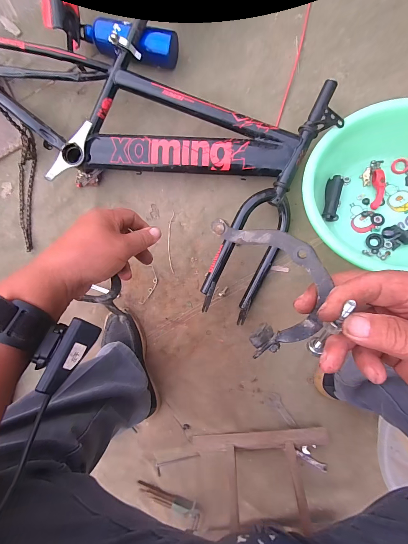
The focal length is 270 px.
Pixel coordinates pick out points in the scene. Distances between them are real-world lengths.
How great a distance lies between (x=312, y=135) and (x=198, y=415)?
2.312ft

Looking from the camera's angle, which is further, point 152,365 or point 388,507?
point 152,365

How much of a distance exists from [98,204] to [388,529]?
0.749m

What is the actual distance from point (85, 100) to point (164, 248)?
42.3 cm

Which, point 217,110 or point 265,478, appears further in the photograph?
point 265,478

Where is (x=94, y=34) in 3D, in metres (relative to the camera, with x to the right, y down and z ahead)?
(-0.247, -0.537, 0.615)

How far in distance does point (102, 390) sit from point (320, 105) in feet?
2.349

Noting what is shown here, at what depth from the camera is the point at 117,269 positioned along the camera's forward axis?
0.293 meters

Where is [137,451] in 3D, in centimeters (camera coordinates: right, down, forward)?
(-16.6, 45.1, 68.2)

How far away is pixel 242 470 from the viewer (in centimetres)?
66.2

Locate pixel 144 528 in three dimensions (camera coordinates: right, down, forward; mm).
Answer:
(-69, 299, 317)

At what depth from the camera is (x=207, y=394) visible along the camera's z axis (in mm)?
675

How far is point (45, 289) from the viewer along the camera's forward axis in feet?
0.796

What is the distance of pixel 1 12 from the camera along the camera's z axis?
670mm

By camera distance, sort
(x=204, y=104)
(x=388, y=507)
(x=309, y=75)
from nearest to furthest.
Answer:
(x=388, y=507) < (x=204, y=104) < (x=309, y=75)

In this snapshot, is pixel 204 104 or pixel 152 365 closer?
pixel 204 104

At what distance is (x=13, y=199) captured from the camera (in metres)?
0.687

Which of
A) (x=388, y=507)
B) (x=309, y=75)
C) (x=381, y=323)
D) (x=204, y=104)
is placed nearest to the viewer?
(x=381, y=323)

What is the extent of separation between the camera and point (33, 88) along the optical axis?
67.8cm

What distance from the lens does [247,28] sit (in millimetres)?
657

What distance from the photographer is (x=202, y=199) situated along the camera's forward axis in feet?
2.208

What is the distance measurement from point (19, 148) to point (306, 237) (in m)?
0.750

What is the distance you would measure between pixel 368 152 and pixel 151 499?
98.0cm
